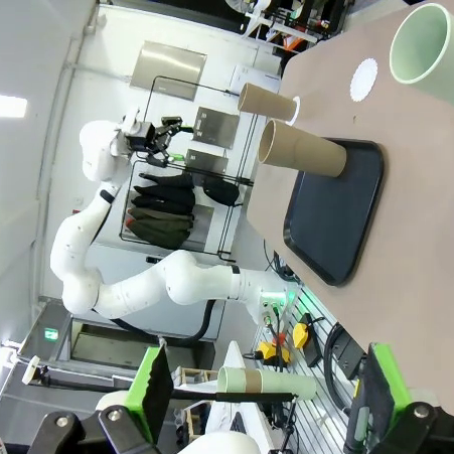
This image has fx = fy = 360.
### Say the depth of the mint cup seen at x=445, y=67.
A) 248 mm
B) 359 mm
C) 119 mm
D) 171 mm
A

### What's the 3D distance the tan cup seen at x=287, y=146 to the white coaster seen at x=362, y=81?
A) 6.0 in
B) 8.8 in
B

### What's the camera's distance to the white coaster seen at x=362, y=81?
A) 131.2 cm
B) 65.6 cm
B

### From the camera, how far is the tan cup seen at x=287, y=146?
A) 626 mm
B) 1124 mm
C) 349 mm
A

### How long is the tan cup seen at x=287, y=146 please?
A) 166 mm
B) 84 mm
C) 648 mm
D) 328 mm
A

